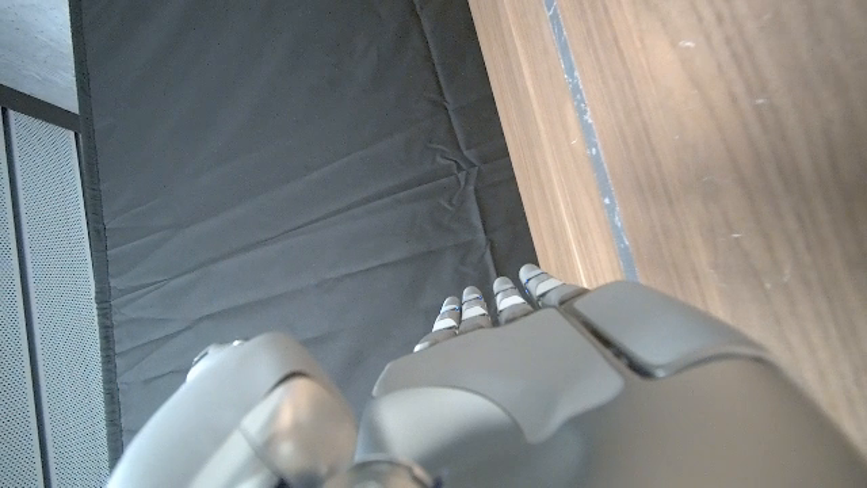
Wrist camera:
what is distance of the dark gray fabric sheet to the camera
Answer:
about 56.0 cm
